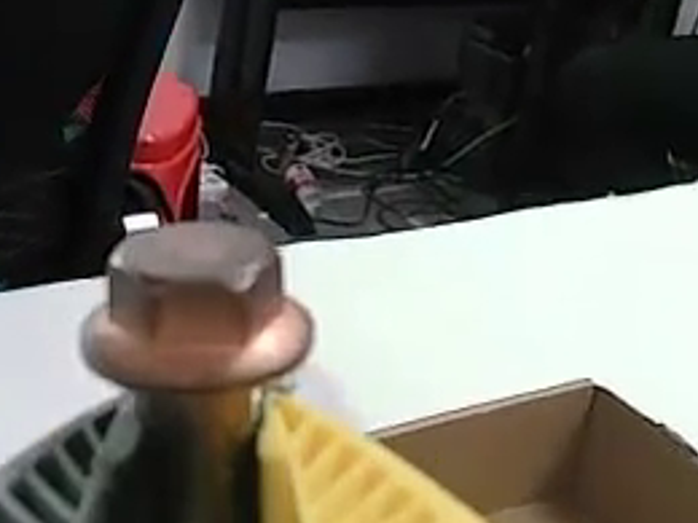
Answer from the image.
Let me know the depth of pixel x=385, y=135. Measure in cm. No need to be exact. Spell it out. two hundred seventy-one centimetres
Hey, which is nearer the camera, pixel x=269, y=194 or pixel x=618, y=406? pixel x=618, y=406
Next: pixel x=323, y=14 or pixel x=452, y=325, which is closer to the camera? pixel x=452, y=325
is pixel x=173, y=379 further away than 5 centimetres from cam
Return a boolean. true
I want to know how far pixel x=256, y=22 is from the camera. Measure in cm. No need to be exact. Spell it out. two hundred forty-three centimetres
